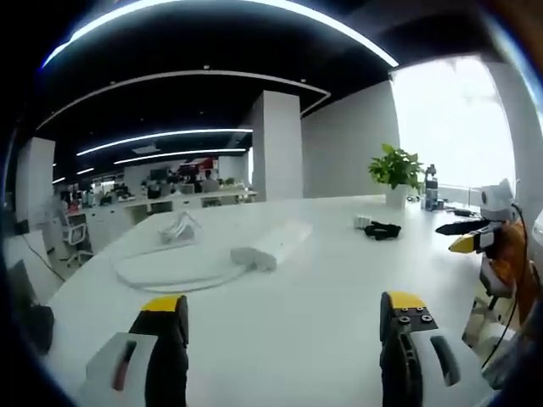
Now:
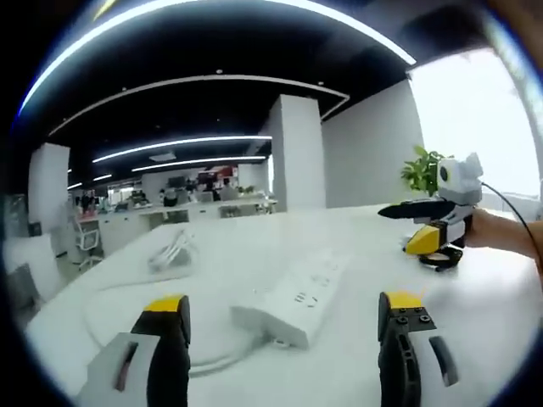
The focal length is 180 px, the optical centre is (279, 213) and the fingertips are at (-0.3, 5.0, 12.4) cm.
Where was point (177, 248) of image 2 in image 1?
[183, 225]
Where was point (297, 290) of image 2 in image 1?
[273, 240]
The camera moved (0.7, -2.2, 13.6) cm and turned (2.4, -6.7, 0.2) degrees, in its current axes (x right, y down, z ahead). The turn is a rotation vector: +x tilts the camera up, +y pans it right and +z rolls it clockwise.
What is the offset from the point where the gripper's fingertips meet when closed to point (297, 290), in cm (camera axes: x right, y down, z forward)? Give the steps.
In image 1: (273, 240)
Lens distortion: too large to triangulate
Depth ≈ 19.0 cm
Right of the camera ≈ 2.0 cm
Down from the camera ≈ 8.7 cm
From the fingertips = (right, down, depth) − fingertips = (2.0, 8.7, 19.0) − (-0.3, 5.0, 12.4) = (2.3, 3.7, 6.6) cm
Is that point where the fingertips would close? no
